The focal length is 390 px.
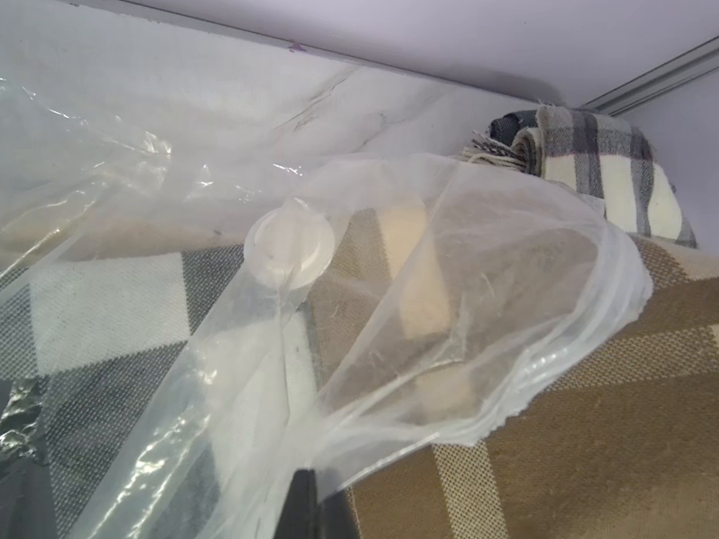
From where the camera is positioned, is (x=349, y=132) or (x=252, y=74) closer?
(x=252, y=74)

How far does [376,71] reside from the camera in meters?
0.399

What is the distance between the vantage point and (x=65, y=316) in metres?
0.199

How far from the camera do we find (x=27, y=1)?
0.234m

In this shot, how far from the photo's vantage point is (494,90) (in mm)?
532

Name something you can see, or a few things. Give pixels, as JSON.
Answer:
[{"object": "dark grey checked scarf", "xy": [109, 314]}]

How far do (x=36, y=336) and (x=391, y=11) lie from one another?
1.180 feet

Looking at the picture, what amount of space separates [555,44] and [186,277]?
0.458m

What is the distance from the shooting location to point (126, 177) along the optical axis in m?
0.255

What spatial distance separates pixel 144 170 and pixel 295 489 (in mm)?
251

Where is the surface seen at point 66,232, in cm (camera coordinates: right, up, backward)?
(-18.6, 2.2, -22.9)

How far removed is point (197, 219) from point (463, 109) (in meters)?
0.341

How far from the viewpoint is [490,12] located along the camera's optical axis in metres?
0.380

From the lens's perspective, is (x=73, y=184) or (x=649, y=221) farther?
(x=649, y=221)

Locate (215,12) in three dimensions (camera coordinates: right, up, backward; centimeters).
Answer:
(-12.2, 20.1, -31.5)

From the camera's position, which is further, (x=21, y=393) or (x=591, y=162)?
(x=591, y=162)

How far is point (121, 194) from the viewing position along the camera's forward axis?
251 millimetres

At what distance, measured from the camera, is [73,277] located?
209 mm
